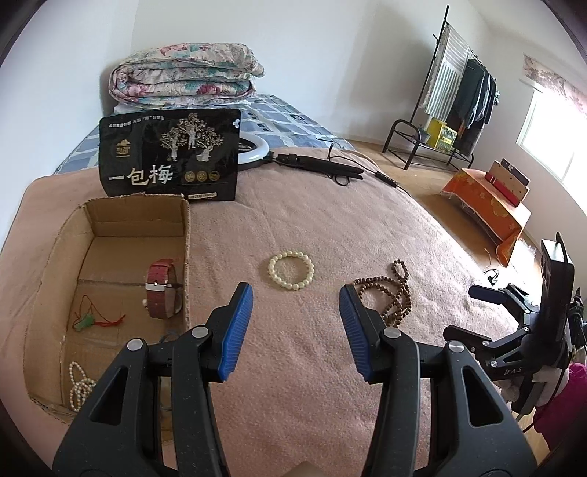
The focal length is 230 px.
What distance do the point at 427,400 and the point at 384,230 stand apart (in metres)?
0.302

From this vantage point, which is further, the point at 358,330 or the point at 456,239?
the point at 456,239

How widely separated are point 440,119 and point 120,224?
94.83 inches

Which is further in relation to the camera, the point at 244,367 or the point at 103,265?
the point at 103,265

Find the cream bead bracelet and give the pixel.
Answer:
(292, 270)

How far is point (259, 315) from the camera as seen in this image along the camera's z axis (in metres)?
0.230

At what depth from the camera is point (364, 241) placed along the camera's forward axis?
36.0 centimetres

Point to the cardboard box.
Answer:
(51, 264)

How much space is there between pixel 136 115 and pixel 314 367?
0.401 meters

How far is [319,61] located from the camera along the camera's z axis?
4.389 feet

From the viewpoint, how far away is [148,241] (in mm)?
257

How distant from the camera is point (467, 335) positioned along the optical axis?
0.147m

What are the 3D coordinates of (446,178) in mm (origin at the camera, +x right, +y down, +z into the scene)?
(1619, -567, 1974)

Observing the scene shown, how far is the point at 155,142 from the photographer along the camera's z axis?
27.3cm

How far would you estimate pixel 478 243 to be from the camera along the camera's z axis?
44.64 inches

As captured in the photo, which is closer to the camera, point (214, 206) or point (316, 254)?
point (316, 254)

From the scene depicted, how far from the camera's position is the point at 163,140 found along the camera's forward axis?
0.278 m

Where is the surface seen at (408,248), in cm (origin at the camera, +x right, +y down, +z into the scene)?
(20.8, 3.1, 37.4)

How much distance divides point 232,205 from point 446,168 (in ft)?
9.571
